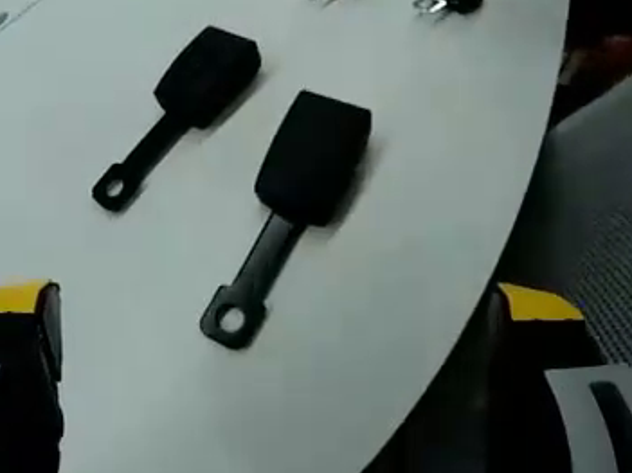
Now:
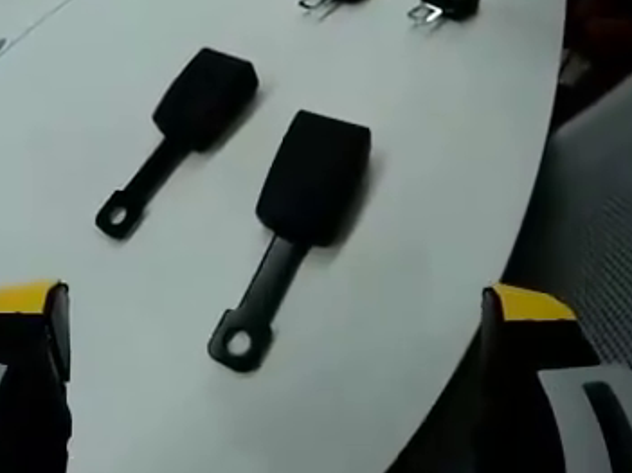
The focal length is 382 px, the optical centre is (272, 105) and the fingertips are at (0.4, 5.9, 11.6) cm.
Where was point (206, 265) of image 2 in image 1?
[201, 240]
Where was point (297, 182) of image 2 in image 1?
[297, 161]
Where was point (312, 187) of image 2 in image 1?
[311, 164]
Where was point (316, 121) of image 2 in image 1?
[317, 101]
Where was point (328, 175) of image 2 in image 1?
[327, 155]
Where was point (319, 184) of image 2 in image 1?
[318, 161]
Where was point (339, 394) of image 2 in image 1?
[332, 376]
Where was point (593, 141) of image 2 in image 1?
[591, 138]
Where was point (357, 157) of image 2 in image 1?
[357, 138]
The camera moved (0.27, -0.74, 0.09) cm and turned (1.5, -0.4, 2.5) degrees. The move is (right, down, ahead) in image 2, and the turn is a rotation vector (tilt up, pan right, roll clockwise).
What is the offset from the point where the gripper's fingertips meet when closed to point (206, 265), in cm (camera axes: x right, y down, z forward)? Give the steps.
Same point in image 1: (201, 240)
Lens distortion: too large to triangulate
Depth ≈ 20.9 cm
Right of the camera ≈ -3.9 cm
Down from the camera ≈ 9.4 cm
From the fingertips = (right, down, depth) - fingertips = (-3.9, 9.4, 20.9) - (0.4, 5.9, 11.6) = (-4.3, 3.5, 9.3) cm
Between the fingers? no
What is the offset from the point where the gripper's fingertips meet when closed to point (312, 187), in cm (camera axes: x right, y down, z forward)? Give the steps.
Same point in image 1: (311, 164)
Lens distortion: too large to triangulate
Depth ≈ 20.5 cm
Right of the camera = (x - centre x) * depth / focal length = (312 - 272) * 20.5 / 382 = 2.1 cm
Down from the camera = (y - centre y) * depth / focal length = (187 - 105) * 20.5 / 382 = 4.4 cm
From the fingertips = (right, down, depth) - fingertips = (2.1, 4.4, 20.5) - (0.4, 5.9, 11.6) = (1.7, -1.5, 8.9) cm
Between the fingers? no
